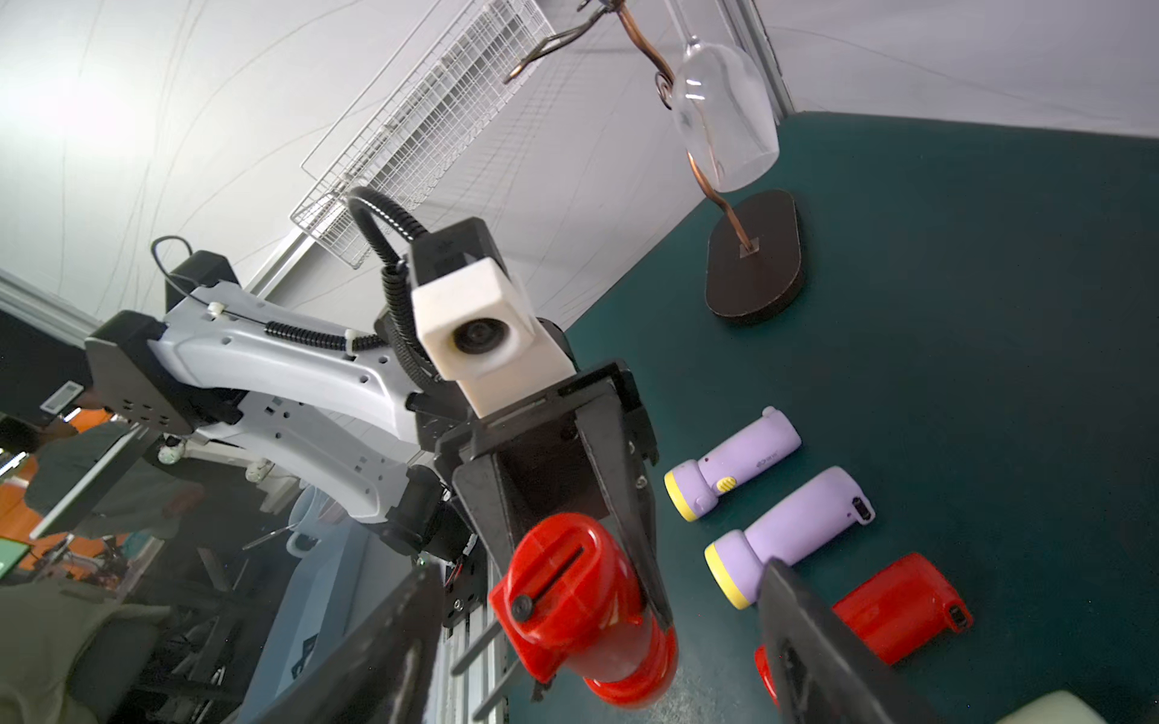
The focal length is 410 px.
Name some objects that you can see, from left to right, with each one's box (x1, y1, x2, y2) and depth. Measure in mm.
white wire basket: [290, 0, 554, 268]; 563 mm
purple flashlight: [665, 407, 801, 521]; 333 mm
purple flashlight: [704, 466, 875, 609]; 259 mm

